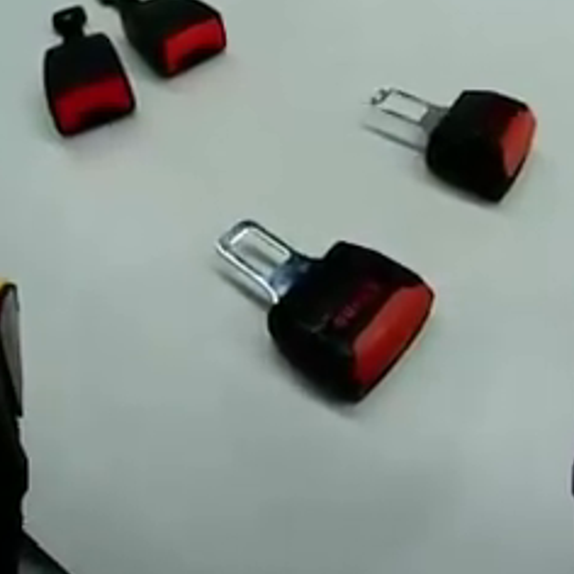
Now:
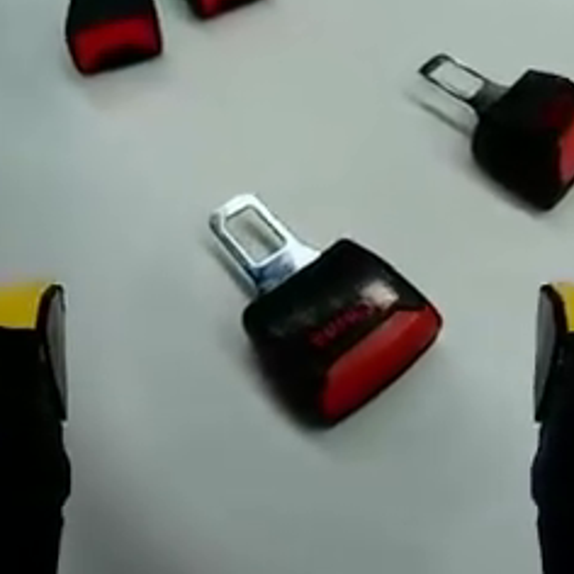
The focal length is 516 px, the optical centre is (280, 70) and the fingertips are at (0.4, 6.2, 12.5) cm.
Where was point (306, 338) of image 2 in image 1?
[329, 327]
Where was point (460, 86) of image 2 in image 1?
[408, 112]
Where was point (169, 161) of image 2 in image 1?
[161, 201]
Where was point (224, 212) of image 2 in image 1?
[227, 237]
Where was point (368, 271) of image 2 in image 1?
[370, 264]
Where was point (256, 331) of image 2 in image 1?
[280, 329]
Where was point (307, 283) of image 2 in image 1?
[319, 282]
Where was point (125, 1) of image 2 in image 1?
[94, 65]
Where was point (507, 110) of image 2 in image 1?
[451, 127]
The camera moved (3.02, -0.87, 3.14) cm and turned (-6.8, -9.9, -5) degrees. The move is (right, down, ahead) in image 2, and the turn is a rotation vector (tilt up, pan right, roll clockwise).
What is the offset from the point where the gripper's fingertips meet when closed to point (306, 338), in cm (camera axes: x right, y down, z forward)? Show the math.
Same point in image 1: (329, 327)
Lens distortion: noticeable, but triangulation still works here
Corrected for the turn = (329, 327) rotated by (6.8, 9.9, 5) degrees = (397, 267)
Shift in x = 397 - 306 = 91 px
Pixels from centre = 397 - 280 = 117 px
Depth = (focal length * move right - pixels from centre * move ahead) / shift = (516 * 3.02 - 117 * 3.14) / 91 = (1558.32 - 367.38) / 91 = 1190.94 / 91 = 13.1 cm
Right of the camera ~ 0.7 cm
Down from the camera ~ 7.6 cm
Offset = (right, down, depth) - fingertips = (0.7, 7.6, 13.1) - (0.4, 6.2, 12.5) = (0.3, 1.4, 0.6) cm
Between the fingers? maybe
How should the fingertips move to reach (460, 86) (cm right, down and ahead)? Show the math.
Same point in image 1: (408, 112)
Lens distortion: too large to triangulate
Estimated depth ~ 22.8 cm
Right of the camera ~ 8.3 cm
Down from the camera ~ 0.7 cm
Offset = (right, down, depth) - fingertips = (8.3, 0.7, 22.8) - (0.4, 6.2, 12.5) = (7.9, -5.5, 10.3) cm
Between the fingers? no
